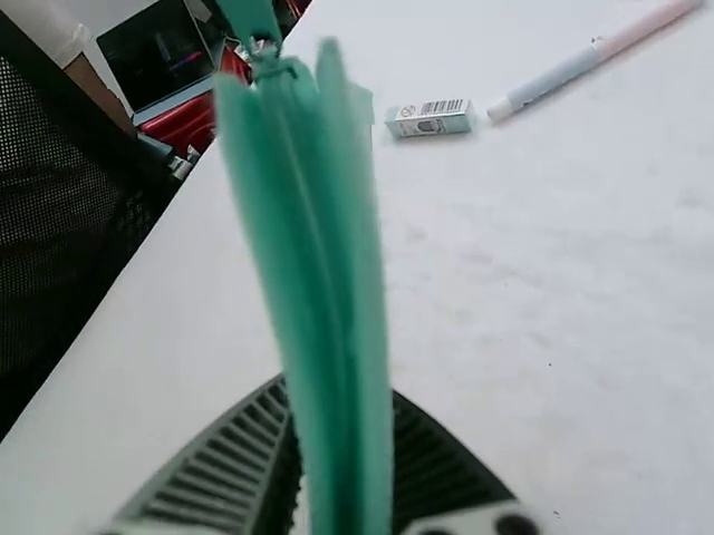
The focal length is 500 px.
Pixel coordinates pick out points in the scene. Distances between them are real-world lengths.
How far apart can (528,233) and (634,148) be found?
0.064m

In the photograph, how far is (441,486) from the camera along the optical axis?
0.088 m

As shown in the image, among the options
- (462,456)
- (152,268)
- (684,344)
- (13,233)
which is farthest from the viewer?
(13,233)

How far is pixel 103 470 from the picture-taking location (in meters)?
0.295

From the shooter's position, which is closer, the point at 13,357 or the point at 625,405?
the point at 625,405

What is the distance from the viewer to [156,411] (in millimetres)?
298

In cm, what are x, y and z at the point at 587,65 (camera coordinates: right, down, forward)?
(12.6, -11.2, 27.8)

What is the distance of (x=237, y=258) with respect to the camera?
0.328m

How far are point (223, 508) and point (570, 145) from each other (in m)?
0.242

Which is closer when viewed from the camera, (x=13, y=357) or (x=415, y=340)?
(x=415, y=340)

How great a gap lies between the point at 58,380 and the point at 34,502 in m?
0.078

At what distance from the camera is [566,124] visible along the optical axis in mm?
267

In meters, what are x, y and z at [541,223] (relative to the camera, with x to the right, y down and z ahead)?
(0.089, -0.022, 0.245)

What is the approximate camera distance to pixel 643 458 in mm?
189

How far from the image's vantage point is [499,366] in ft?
0.737

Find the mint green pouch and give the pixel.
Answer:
(325, 280)

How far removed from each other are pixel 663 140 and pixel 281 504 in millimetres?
238

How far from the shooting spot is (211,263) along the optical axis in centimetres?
33.4
